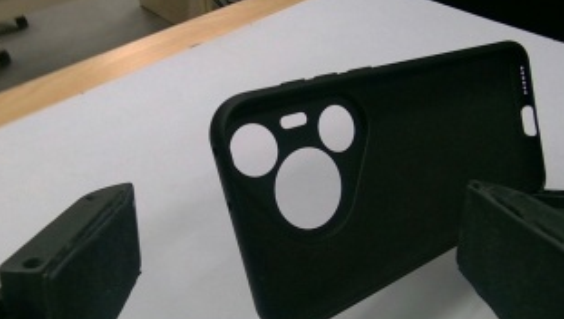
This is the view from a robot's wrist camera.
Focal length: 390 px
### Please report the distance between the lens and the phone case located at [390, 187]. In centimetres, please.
16.0 cm

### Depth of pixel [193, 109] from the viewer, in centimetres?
33.4 cm

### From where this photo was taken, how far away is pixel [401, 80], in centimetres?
16.6 cm

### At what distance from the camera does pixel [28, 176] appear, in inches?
10.8 in

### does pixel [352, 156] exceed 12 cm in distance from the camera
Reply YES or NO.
YES

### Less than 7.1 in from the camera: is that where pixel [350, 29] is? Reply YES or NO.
NO

